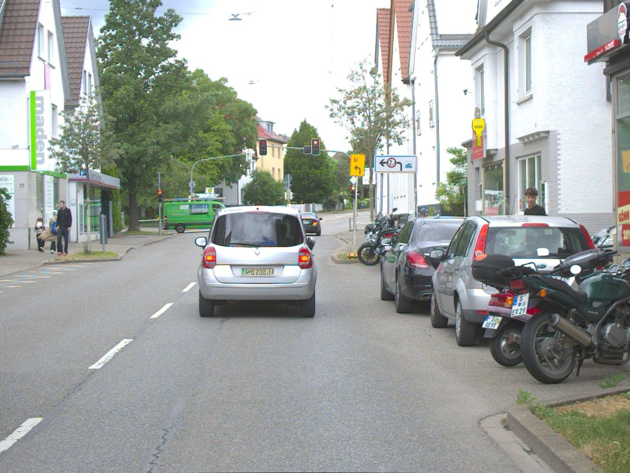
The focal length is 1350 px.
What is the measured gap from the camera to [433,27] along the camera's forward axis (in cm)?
5607

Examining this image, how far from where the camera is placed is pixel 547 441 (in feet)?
27.8

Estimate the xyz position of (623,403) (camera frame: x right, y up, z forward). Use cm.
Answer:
(236, -126, 1034)

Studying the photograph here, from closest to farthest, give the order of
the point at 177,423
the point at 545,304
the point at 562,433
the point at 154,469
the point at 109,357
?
1. the point at 154,469
2. the point at 562,433
3. the point at 177,423
4. the point at 545,304
5. the point at 109,357

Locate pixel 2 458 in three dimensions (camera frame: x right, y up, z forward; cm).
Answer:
(-193, -136, 830)

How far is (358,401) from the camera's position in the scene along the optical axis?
35.7 ft

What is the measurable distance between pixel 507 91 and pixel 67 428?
2977 cm

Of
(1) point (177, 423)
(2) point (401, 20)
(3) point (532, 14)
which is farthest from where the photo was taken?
(2) point (401, 20)

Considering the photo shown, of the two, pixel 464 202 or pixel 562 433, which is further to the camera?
pixel 464 202

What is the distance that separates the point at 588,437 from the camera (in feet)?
28.2

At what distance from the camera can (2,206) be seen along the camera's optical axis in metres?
44.7

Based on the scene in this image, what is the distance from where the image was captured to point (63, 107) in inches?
2064

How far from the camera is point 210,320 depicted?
1871 cm

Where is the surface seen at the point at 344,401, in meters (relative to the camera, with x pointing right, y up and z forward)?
(0.24, -1.32, 10.89)

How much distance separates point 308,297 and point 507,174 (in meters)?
23.4

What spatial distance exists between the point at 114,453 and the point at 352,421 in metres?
2.05

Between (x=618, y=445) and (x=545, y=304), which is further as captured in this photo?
(x=545, y=304)

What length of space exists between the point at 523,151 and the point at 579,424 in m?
27.2

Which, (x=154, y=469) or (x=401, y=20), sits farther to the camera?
(x=401, y=20)

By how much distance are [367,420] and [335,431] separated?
1.38 feet

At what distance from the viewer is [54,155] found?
5229 centimetres

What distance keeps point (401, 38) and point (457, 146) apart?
2765 centimetres

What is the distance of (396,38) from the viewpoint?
76743mm
